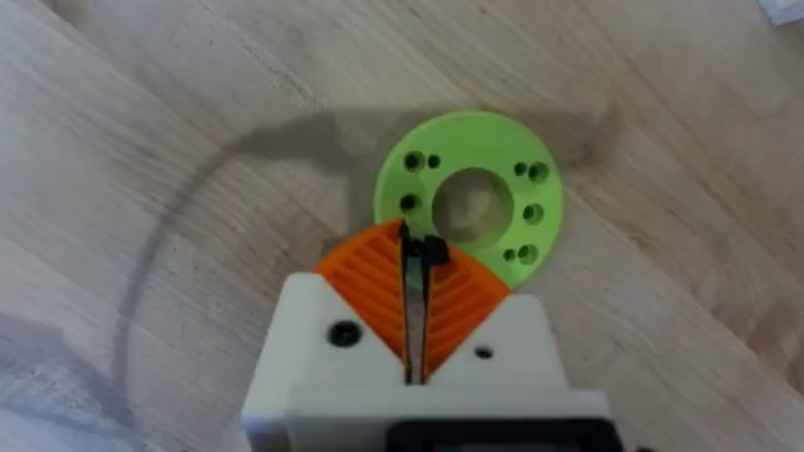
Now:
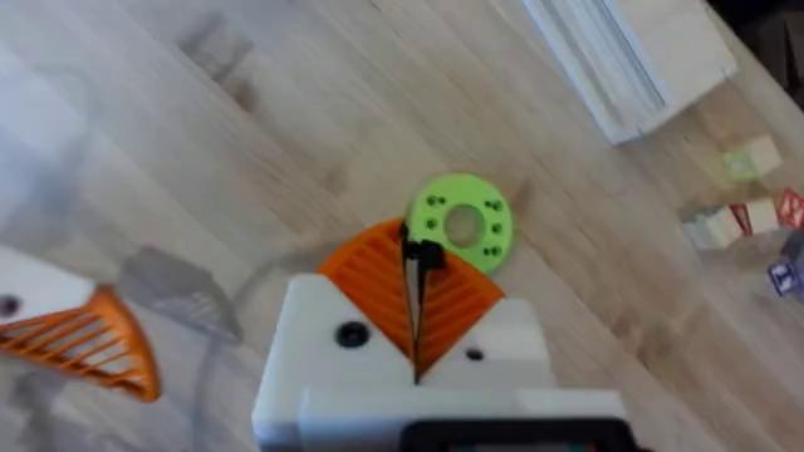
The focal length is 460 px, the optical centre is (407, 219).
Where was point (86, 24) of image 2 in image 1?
out of view
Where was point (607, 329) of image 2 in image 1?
[738, 342]
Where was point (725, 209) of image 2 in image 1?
out of view
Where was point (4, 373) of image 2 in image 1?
out of view
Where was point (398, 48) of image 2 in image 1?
out of view
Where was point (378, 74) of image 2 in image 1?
out of view
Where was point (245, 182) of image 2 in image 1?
[92, 164]
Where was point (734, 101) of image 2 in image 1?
out of view
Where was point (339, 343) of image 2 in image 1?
on the gripper
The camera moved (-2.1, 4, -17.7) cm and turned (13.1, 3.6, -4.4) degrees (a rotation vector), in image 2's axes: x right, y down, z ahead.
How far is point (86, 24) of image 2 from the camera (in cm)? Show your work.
Match in image 1: out of view, so can't triangulate
Estimated depth ≈ 35.6 cm
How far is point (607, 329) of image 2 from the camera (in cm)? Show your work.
Match in image 1: (738, 342)
Lens distortion: small
Without the rotation = (738, 342) rotated by (-13.1, -3.6, 4.4) degrees = (711, 482)
Shift in y = 482 - 329 = 153 px
Pixels from centre = 482 - 219 = 263 px
Depth = (focal length * move down - pixels from centre * move ahead) / shift = (460 * 4 - 263 * (-17.7)) / 153 = (1840 - (-4655.1)) / 153 = 6495.1 / 153 = 42.5 cm
